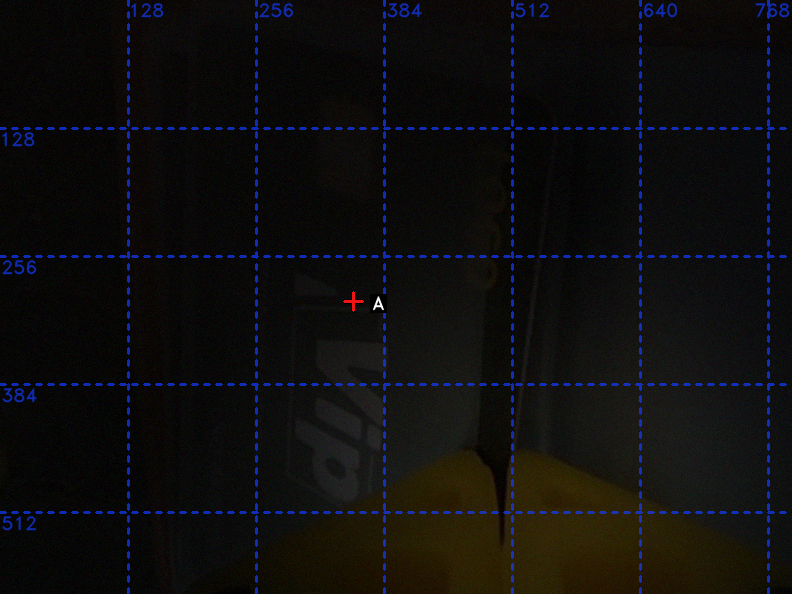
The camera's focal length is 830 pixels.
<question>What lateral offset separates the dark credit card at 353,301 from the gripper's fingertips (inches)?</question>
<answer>left by 0.8</answer>
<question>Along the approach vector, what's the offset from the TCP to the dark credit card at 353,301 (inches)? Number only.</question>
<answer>0.7</answer>
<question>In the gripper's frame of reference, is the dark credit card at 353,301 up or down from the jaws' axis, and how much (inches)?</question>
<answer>up by 0.6</answer>
